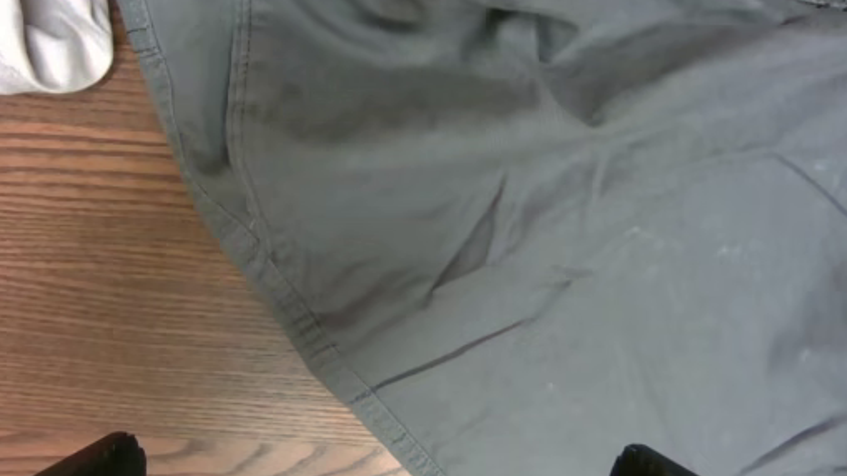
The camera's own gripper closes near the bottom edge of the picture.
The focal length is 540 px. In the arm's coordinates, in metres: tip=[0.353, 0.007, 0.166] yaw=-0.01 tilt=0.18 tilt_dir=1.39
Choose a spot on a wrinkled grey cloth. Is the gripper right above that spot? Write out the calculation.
Wrinkled grey cloth: at (548, 177)
Where the gripper would land: (369, 244)
Gap right in the picture: about 0.085 m
Gap up in the picture: about 0.033 m
Picture right, in the arm's axes = (cos(yaw), sin(yaw)) = (cos(-0.01), sin(-0.01)) = (1.000, -0.010)
Picture up, in the arm's axes = (-sin(yaw), cos(yaw)) = (0.010, 1.000)
Move = gap right * picture right + gap up * picture up = 0.085 * (1.000, -0.010) + 0.033 * (0.010, 1.000) = (0.085, 0.032) m
Target = tip + move = (0.353, 0.007) + (0.085, 0.032) = (0.438, 0.039) m
Length of the move = sqrt(0.085^2 + 0.032^2) = 0.091 m
Lined up (within 0.02 m)? 0.091 >= 0.02, so no
